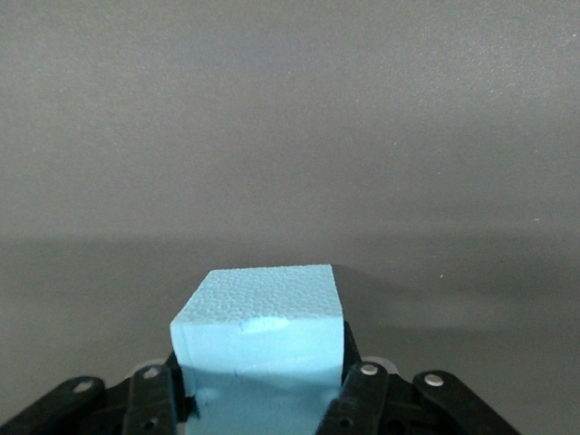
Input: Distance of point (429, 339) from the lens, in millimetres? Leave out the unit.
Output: 183
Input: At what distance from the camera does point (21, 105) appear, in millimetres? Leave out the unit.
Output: 166
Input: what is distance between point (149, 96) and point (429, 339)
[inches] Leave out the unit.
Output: 7.3
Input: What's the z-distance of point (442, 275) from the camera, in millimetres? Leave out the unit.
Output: 177
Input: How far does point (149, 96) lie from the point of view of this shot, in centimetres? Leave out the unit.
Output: 16.5
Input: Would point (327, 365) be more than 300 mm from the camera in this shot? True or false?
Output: false
